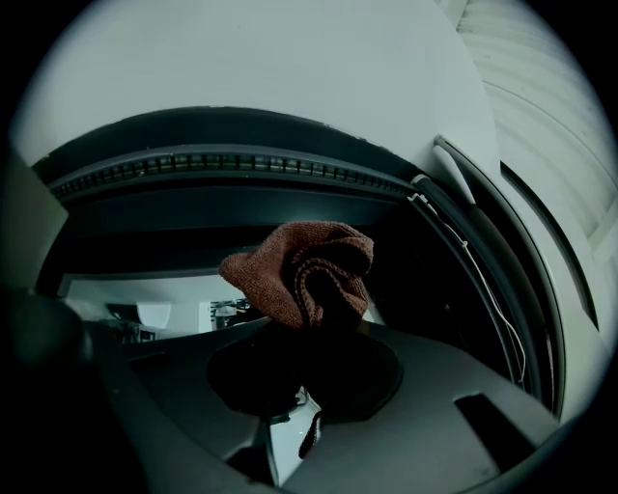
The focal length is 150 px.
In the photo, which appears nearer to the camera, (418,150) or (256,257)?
(256,257)

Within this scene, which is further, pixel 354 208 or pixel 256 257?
pixel 354 208

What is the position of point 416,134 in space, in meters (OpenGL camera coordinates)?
(0.169, 0.175, -0.169)

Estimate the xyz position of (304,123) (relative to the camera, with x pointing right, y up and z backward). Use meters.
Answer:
(-0.006, 0.132, -0.132)

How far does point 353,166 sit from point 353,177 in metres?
0.014

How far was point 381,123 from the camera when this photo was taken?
0.151 meters

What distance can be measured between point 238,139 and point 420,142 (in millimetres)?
274

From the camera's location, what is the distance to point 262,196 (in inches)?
5.86

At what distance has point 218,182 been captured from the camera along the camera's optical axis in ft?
0.396

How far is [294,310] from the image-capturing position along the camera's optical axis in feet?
0.269

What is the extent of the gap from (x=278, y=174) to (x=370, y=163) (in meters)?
0.141

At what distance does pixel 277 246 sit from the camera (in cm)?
9.2

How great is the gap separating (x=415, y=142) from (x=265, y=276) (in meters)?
0.291

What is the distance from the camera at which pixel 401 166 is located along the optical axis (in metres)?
0.211

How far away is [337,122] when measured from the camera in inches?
5.59

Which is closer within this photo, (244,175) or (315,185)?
(244,175)

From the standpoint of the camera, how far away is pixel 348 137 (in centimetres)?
15.7

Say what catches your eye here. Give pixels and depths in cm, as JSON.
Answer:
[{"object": "red-brown cloth", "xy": [303, 274], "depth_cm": 8.6}]
